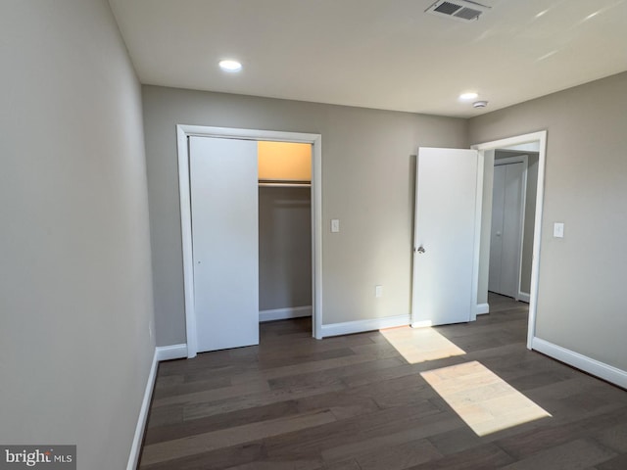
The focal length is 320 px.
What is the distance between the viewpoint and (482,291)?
4.19 m

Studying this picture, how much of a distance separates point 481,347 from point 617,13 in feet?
9.10

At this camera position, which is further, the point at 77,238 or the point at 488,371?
the point at 488,371

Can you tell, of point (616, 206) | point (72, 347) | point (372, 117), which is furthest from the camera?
point (372, 117)

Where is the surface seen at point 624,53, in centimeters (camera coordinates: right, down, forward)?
(205, -120, 213)

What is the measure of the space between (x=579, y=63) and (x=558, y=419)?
8.08 feet

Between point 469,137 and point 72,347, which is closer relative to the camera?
point 72,347

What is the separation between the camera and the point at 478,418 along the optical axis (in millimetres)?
2170

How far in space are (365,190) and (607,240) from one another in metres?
2.07

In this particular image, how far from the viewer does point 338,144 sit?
3.33 meters

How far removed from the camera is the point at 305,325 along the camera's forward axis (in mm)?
3877

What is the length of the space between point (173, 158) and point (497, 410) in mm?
3191

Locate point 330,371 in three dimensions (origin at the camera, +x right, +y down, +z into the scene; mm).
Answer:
(147, 1174, 2785)

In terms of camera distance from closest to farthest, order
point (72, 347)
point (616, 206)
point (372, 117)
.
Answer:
point (72, 347) → point (616, 206) → point (372, 117)

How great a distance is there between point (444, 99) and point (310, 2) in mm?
2007

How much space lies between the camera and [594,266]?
269cm

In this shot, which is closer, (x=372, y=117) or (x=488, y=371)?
(x=488, y=371)

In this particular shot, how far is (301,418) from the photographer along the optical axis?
85.7 inches

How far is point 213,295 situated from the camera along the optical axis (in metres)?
3.10

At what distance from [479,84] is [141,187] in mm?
2866

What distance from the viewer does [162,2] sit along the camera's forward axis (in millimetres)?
1613

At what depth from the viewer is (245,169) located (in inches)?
121

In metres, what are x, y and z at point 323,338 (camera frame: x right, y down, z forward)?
(0.11, 1.10, 3.46)
